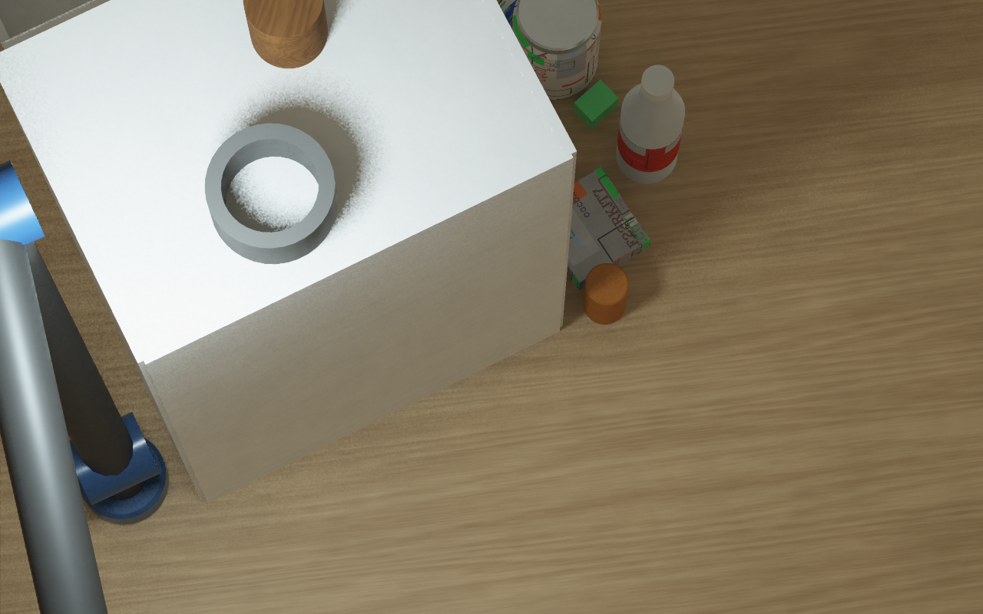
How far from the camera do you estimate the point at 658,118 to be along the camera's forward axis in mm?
3042

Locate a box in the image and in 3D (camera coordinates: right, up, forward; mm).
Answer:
(600, 228), at (105, 76, 3164)

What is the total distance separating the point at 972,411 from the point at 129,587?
2.696 feet

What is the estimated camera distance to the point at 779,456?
3138 millimetres

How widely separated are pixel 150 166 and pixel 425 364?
0.496 m

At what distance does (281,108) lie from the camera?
103.15 inches

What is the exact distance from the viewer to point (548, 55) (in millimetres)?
3101

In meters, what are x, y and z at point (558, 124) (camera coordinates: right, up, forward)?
(0.054, 0.145, 2.616)

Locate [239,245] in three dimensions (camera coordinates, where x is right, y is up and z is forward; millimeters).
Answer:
(-196, 48, 2556)

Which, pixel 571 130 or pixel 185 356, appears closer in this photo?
pixel 185 356

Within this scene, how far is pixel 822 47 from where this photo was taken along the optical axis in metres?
3.239

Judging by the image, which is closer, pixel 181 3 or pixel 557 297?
pixel 181 3

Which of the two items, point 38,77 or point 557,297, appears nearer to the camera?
point 38,77

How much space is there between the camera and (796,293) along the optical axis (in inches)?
125.11

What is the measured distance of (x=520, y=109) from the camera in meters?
2.620

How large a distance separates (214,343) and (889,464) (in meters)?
0.808

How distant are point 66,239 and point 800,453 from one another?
29.13 inches

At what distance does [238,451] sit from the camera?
2990 millimetres
